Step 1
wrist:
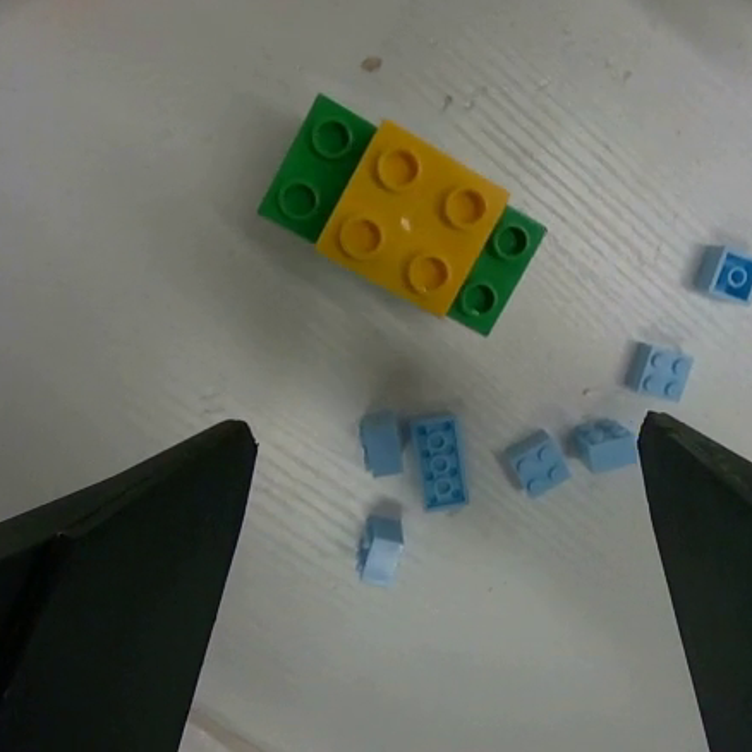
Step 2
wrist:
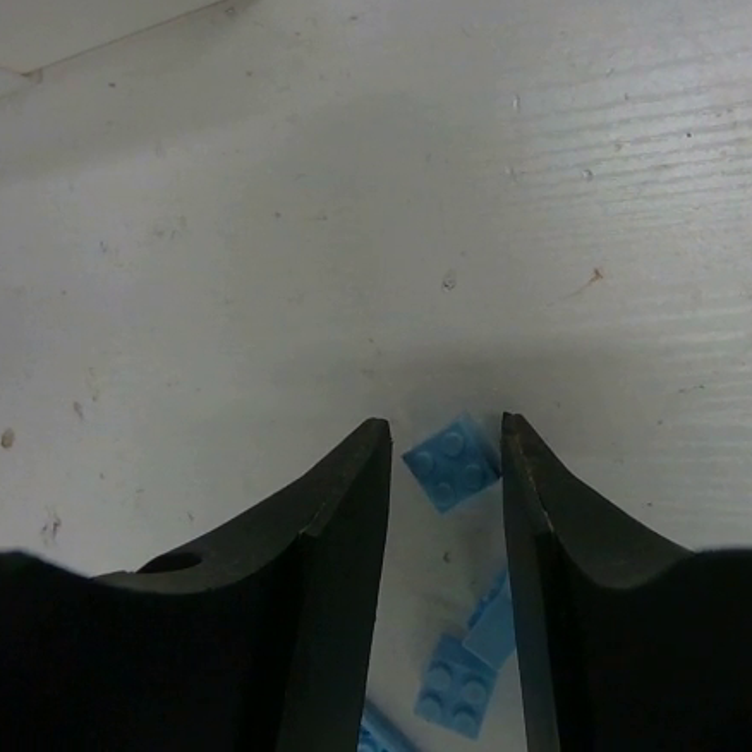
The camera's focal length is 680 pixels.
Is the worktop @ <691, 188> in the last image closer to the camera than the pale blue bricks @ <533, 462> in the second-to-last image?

Yes.

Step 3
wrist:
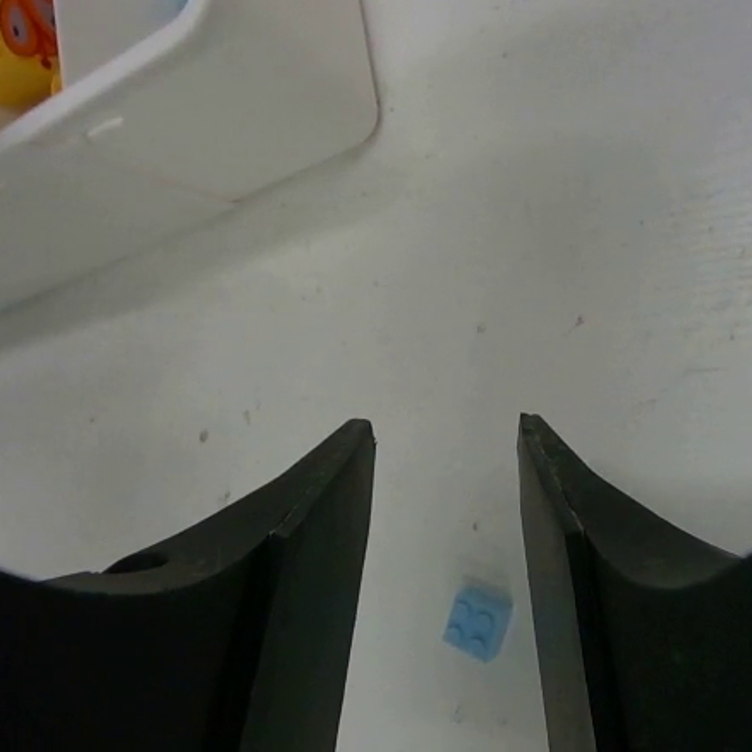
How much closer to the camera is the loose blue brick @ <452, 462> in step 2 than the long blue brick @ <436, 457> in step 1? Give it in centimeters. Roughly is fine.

7 centimetres.

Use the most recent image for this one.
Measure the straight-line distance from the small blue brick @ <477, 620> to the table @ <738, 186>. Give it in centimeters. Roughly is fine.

15 centimetres.

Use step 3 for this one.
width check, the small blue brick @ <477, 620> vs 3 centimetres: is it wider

No.

